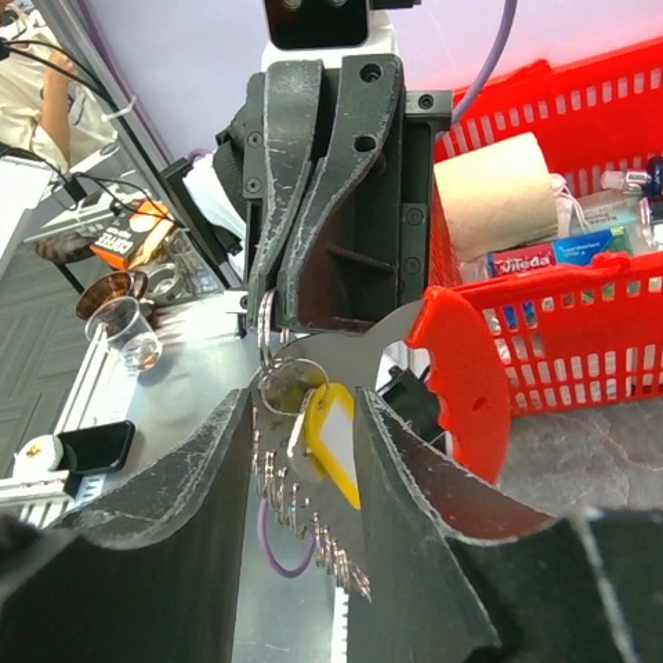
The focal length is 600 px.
Query: If this photo were mirrored horizontally, would the yellow tag located at (330, 404) appear to the left or right of the red curved grip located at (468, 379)?
Result: right
Query: Would pushing the yellow tag located at (330, 404) toward the red curved grip send it rightward in this image?
Result: yes
